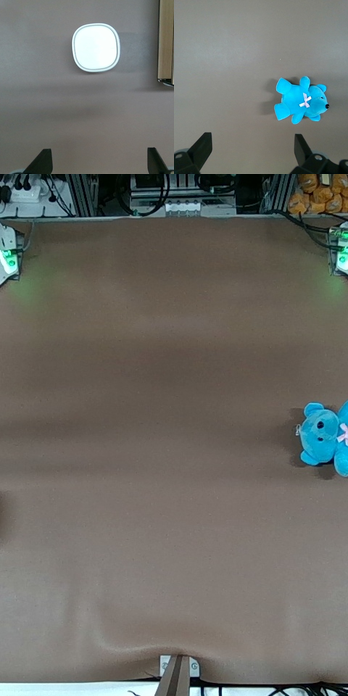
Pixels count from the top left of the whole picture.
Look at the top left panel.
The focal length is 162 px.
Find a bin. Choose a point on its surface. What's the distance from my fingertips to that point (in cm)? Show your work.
Where the fingertips would meet: at (101, 146), depth ≈ 15.5 cm
Bin: at (96, 47), depth ≈ 44.2 cm
Forward = object depth - fingertip depth = 44.2 - 15.5 = 28.7 cm
Right of the fingertips ≈ -3.0 cm
Down from the fingertips ≈ -17.3 cm
Straight-line distance = √(forward² + right² + down²) = √(28.7² + (-3.0)² + (-17.3)²) = 33.6 cm
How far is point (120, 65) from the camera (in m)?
0.584
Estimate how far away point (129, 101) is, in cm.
60.6
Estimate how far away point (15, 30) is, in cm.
56.8
